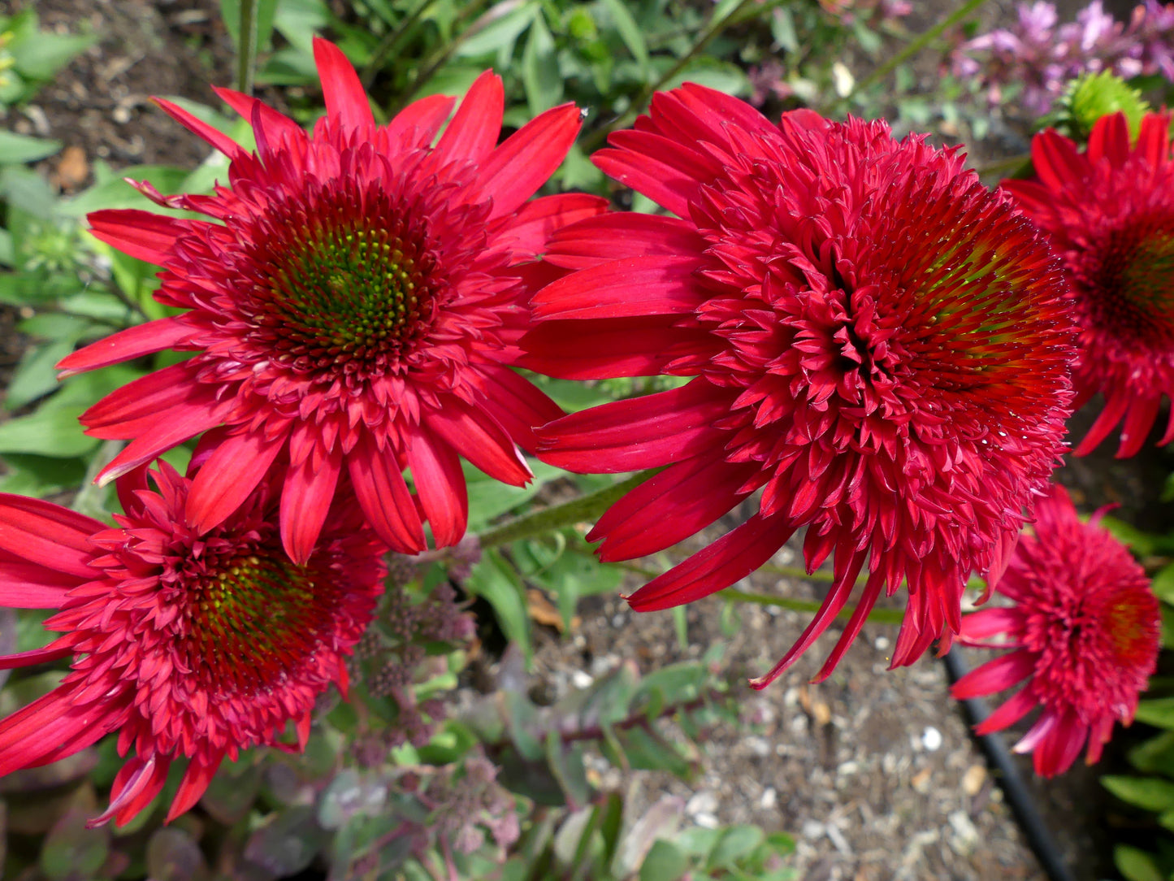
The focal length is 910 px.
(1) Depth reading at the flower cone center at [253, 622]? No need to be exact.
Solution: Around 161 mm
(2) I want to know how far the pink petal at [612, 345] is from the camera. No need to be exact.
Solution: Around 136 mm
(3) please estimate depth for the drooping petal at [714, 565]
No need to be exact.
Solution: Around 137 mm
